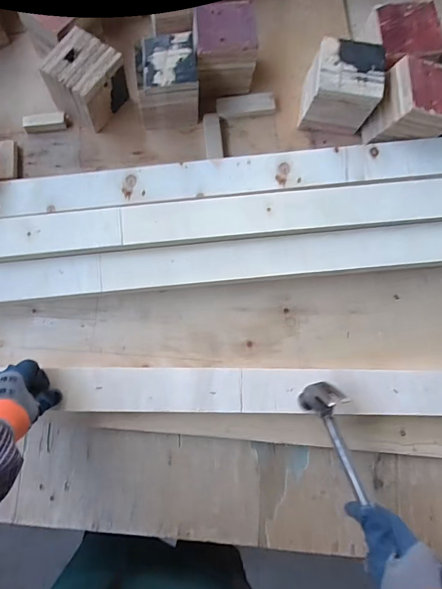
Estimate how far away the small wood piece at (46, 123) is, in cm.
60.8
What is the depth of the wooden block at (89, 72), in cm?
58.2
